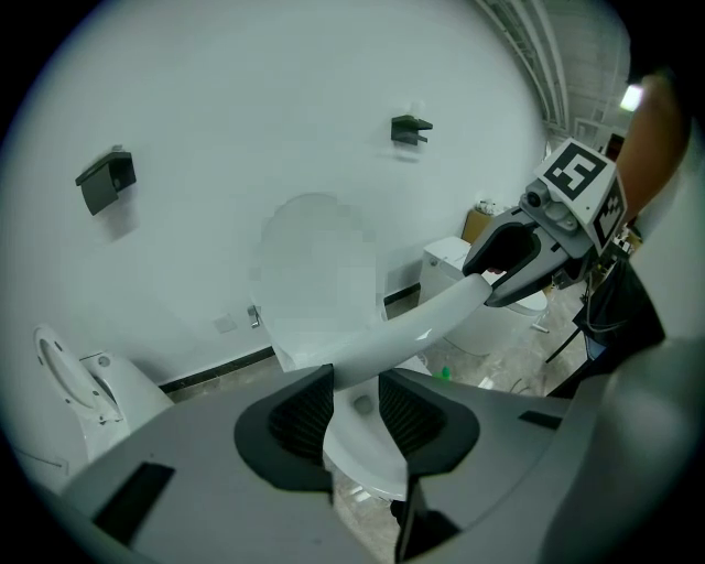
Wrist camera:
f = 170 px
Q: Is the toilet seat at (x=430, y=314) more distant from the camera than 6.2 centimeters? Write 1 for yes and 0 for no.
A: 1
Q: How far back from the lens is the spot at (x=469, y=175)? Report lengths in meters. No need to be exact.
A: 0.94 meters or so.
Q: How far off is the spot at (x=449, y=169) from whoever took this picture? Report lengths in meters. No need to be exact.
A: Looks like 0.82 meters.
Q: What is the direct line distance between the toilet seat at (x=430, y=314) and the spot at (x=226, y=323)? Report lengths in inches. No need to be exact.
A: Roughly 33 inches.
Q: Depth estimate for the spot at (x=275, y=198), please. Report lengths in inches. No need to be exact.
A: I'd estimate 20 inches.
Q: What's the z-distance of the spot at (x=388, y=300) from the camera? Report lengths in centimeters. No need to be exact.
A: I'd say 117 centimeters.
